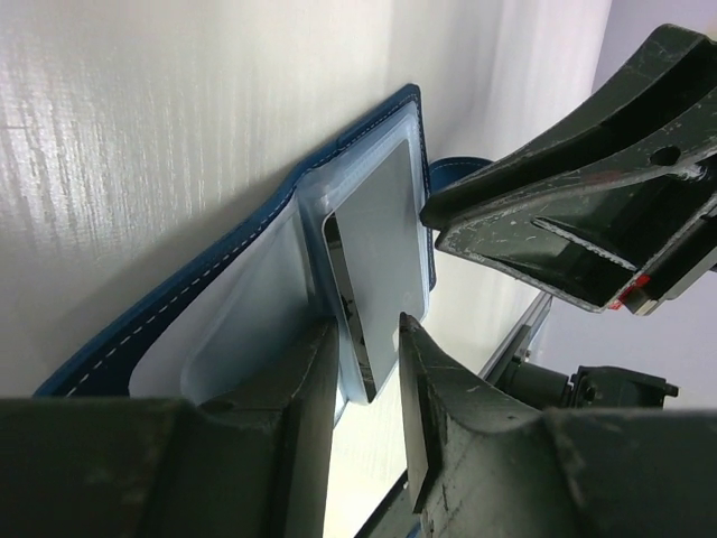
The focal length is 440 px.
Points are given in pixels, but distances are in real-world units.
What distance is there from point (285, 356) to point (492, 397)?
0.05 meters

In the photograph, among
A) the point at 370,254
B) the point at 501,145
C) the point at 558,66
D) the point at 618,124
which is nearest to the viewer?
the point at 370,254

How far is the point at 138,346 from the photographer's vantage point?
0.09 meters

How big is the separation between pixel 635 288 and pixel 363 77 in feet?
0.45

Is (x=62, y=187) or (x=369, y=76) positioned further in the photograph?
(x=369, y=76)

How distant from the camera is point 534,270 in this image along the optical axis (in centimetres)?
17.8

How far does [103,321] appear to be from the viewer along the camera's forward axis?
0.09 metres

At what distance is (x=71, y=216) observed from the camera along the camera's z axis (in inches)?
3.10

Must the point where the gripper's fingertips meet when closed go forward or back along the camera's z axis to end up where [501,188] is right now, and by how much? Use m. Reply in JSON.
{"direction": "forward", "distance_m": 0.023}

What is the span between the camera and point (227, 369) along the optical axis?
119 mm

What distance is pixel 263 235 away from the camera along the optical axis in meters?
0.12

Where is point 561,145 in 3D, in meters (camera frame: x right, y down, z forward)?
(0.077, -0.049, 0.170)

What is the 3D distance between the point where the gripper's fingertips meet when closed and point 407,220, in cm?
4.5

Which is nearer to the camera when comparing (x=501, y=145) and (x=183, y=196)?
(x=183, y=196)

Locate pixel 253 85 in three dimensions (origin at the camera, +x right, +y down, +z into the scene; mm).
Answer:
(-27, -45, 107)

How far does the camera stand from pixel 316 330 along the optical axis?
0.13 m

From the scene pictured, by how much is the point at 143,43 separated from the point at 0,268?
0.157ft

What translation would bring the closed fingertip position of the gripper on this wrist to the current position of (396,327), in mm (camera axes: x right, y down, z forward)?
(12, 4, 28)

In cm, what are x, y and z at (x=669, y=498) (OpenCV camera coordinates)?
(2.1, 1.6, 2.9)

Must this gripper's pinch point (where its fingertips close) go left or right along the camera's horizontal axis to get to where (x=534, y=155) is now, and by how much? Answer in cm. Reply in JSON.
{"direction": "right", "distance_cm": 6.6}

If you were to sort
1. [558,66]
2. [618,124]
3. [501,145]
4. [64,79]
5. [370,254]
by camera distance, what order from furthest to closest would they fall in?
[558,66], [501,145], [618,124], [370,254], [64,79]

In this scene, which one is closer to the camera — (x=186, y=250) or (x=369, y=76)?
(x=186, y=250)

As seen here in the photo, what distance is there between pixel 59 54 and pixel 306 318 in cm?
9.3

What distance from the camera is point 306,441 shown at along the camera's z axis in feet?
0.24

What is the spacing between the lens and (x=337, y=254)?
13.1cm

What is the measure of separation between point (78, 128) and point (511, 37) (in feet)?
0.83
